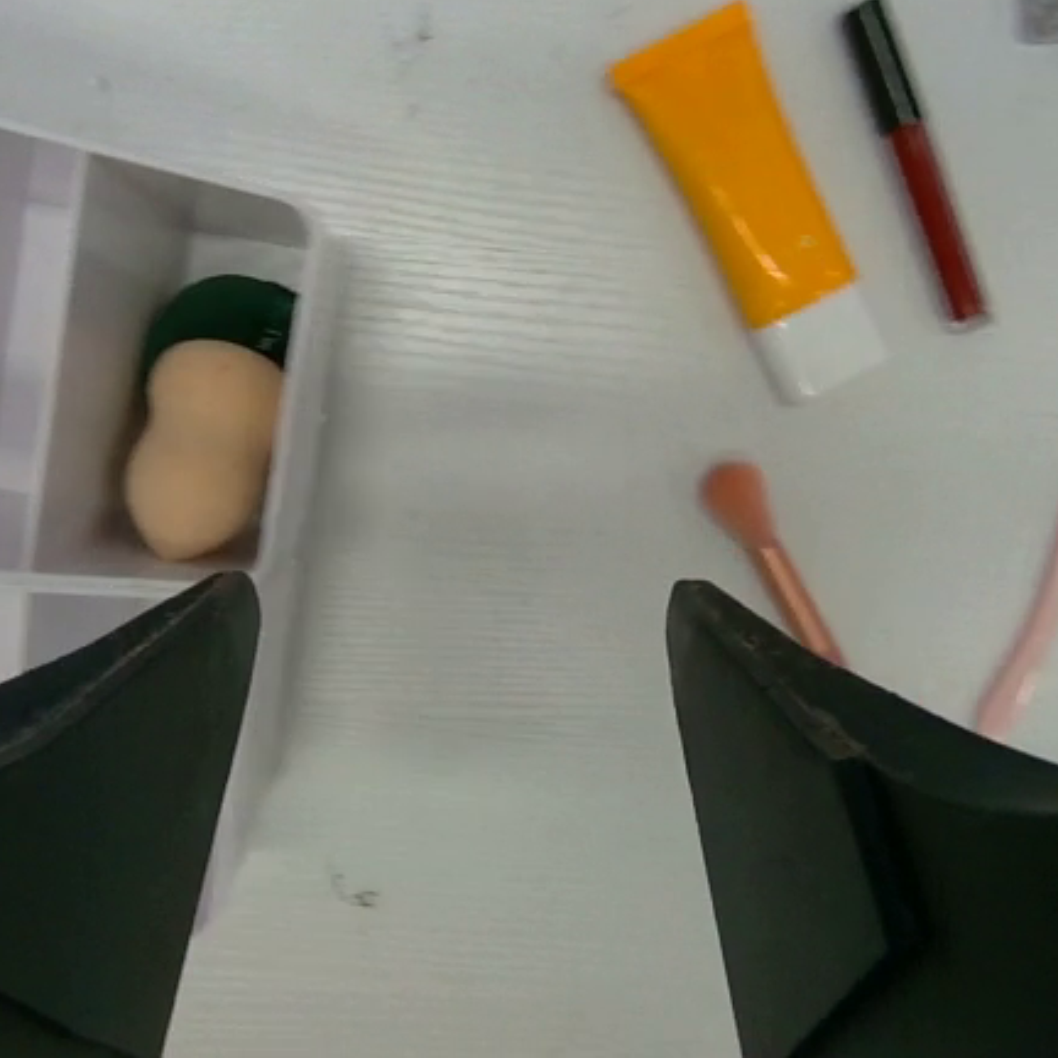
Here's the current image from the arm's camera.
From the point of view of a person staring straight into this camera, is the small brush near (733,488) toward their left or right? Answer: left
Should a rope on the white cap near (819,346) be pulled rightwards to centre it in the frame? Answer: no
